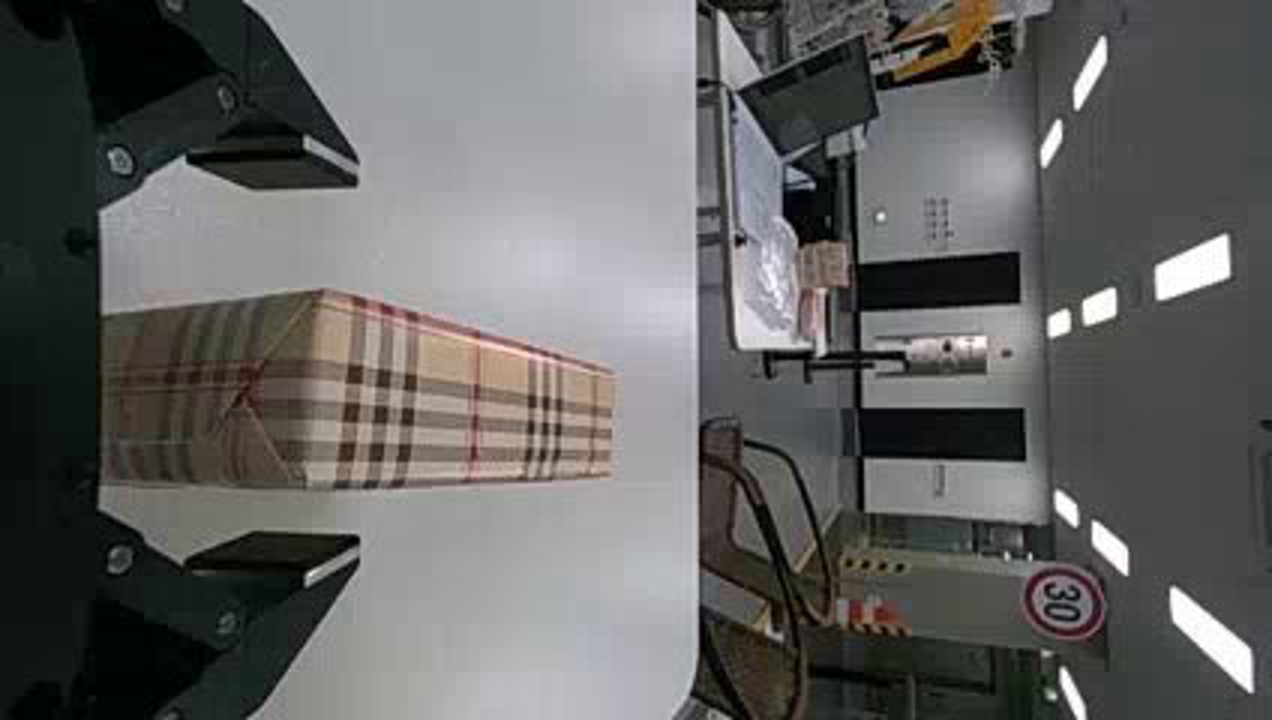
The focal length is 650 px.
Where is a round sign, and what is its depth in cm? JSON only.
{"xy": [1066, 607], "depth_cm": 399.6}
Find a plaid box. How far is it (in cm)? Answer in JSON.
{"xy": [301, 391], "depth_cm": 10.1}
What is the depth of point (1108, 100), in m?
6.017
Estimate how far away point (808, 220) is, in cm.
156.5
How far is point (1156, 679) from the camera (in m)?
5.066
